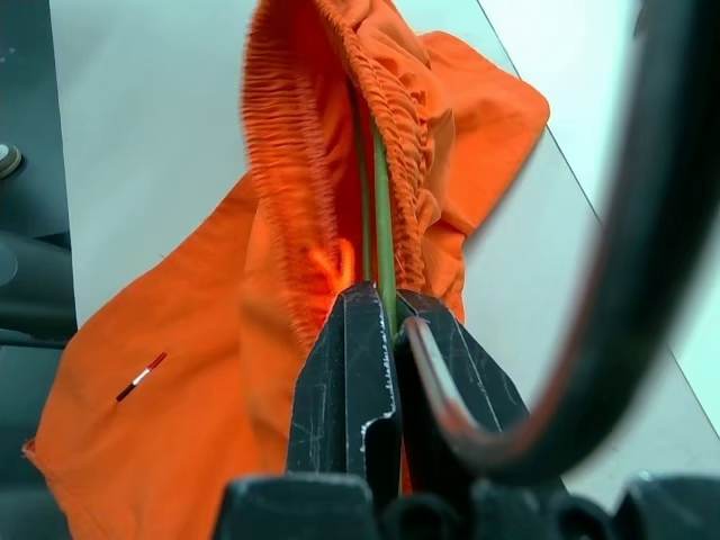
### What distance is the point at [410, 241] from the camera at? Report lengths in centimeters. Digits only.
10.7

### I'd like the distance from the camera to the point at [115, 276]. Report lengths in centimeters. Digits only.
30.1

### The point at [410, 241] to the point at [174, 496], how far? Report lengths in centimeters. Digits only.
20.0

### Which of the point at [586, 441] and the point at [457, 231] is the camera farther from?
point at [457, 231]

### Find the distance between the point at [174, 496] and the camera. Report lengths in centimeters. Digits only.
22.5

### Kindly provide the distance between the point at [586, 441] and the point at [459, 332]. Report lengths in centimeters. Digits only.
2.3

